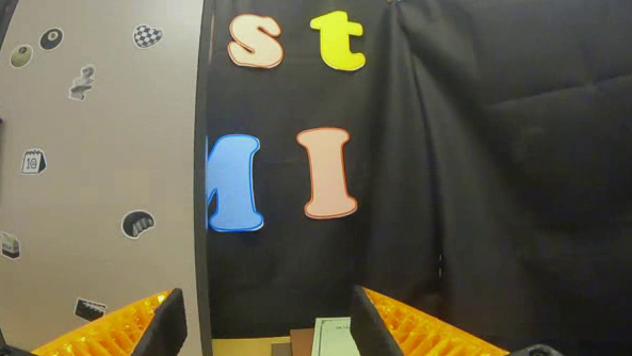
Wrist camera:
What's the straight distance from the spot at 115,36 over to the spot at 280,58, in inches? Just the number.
31.2
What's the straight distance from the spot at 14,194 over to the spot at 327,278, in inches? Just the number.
35.7
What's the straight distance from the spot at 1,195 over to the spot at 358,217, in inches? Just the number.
38.3
